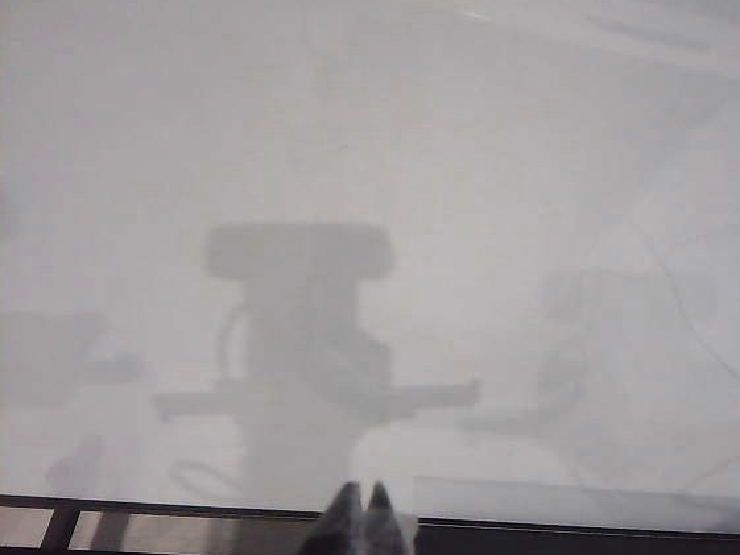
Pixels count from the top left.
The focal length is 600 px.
How far into the scene is the whiteboard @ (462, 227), counting from the camera? Answer in a sentence.
Its depth is about 0.418m.
Give the horizontal offset in the image from the fingertips to the whiteboard. Answer in a sentence.
I'd say 0.034m right.
